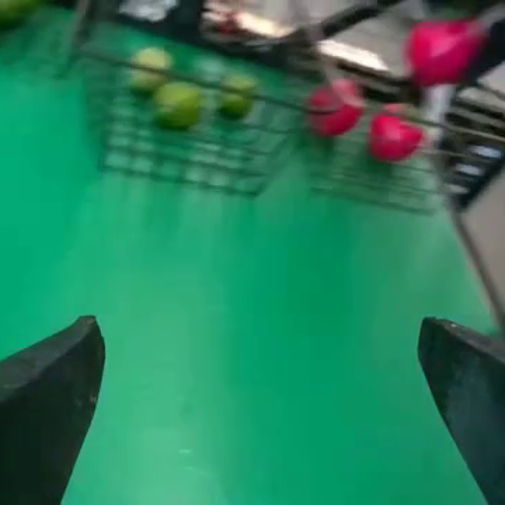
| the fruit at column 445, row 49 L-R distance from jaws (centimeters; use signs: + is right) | 18.9 |
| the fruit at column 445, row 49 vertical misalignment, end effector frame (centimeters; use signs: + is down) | -9.3 |
